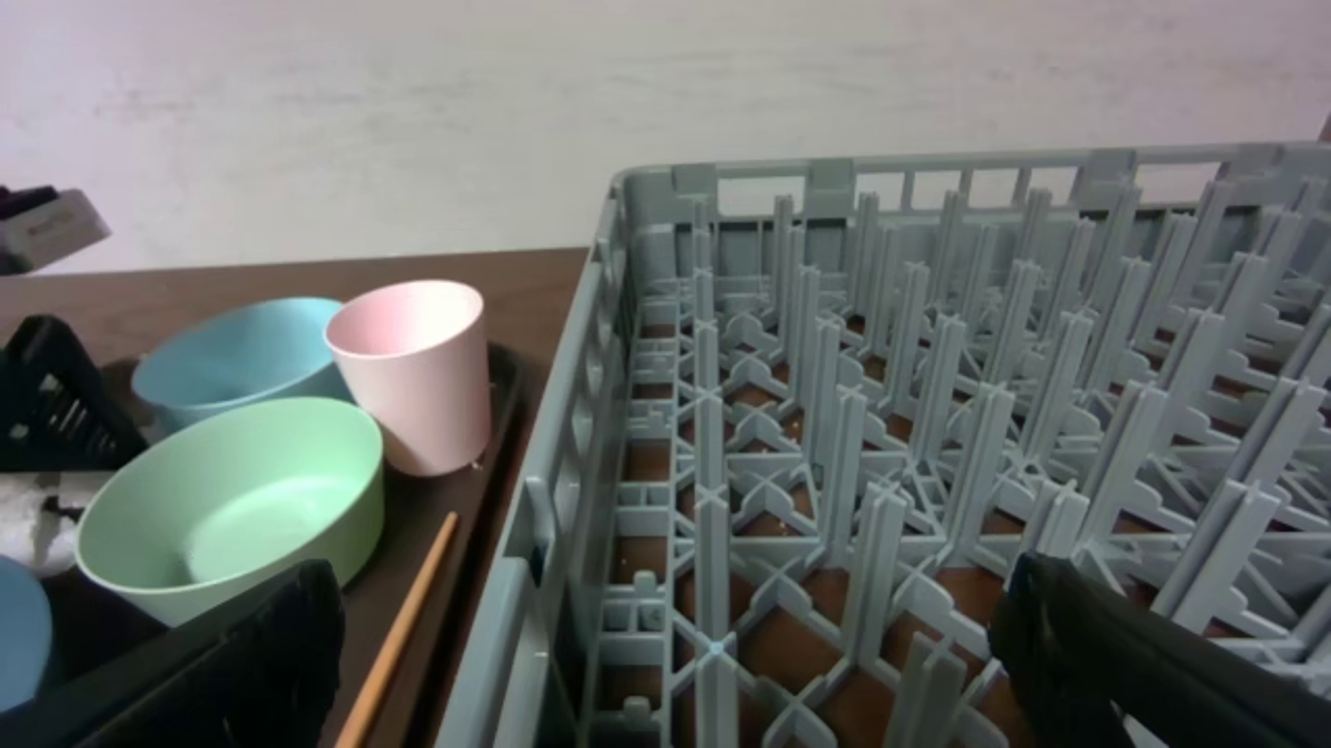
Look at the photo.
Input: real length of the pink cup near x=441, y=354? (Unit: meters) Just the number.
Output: 0.100
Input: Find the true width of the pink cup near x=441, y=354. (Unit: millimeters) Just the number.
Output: 64
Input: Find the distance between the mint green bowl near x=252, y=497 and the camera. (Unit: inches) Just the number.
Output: 13.2
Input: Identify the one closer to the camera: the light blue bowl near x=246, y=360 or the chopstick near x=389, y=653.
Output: chopstick
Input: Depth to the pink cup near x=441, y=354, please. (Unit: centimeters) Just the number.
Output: 30.8
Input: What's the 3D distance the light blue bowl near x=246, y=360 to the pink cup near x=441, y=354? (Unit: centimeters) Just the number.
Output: 20.0
